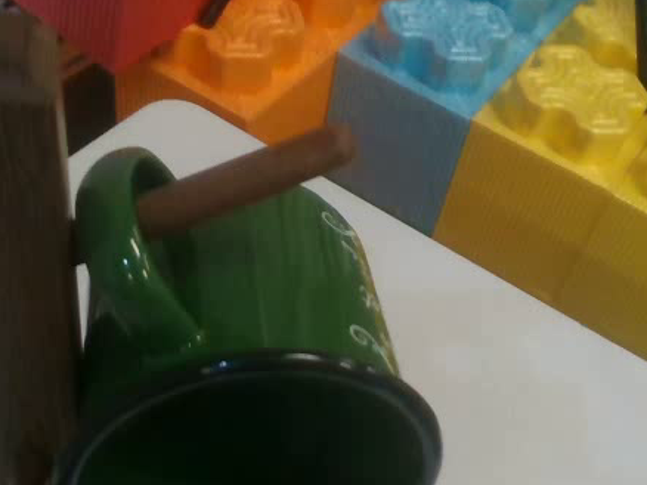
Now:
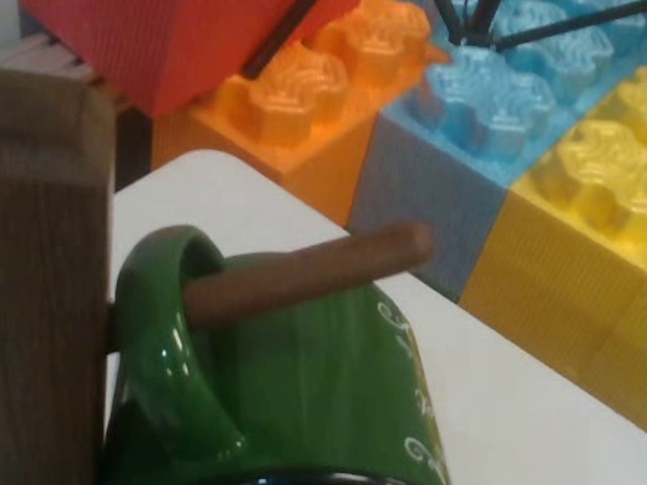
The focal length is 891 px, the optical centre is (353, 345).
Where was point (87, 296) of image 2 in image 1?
[48, 207]
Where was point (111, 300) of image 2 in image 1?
[72, 217]
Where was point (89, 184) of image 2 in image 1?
[39, 104]
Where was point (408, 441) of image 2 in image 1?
[353, 328]
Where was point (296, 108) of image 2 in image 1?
[254, 53]
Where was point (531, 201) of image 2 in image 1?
[494, 130]
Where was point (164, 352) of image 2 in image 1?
[125, 261]
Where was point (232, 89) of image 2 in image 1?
[190, 38]
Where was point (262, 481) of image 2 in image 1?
[223, 364]
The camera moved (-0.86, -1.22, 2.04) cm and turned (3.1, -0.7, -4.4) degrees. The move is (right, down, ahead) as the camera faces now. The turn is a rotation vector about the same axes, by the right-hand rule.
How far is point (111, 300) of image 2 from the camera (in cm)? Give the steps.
Same point in image 1: (72, 217)
Lens distortion: small
With the camera's turn undone = (72, 217) rotated by (-3.1, 0.7, 4.4) degrees = (94, 246)
Shift in y = 246 - 300 = -54 px
Pixels from centre = 246 - 345 = -99 px
Depth = (focal length · move down - pixels from centre · move ahead) / shift = (891 · (-1.22) - (-99) · 2.04) / (-54) = (-1087.02 - (-201.96)) / (-54) = -885.06 / (-54) = 16.4 cm
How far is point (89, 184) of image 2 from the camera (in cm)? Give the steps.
Same point in image 1: (39, 104)
Lens distortion: small
With the camera's turn undone = (39, 104) rotated by (-3.1, 0.7, 4.4) degrees = (73, 133)
Shift in y = 133 - 184 = -51 px
Pixels from centre = 133 - 345 = -212 px
Depth = (focal length · move down - pixels from centre · move ahead) / shift = (891 · (-1.22) - (-212) · 2.04) / (-51) = (-1087.02 - (-432.48)) / (-51) = -654.54 / (-51) = 12.8 cm
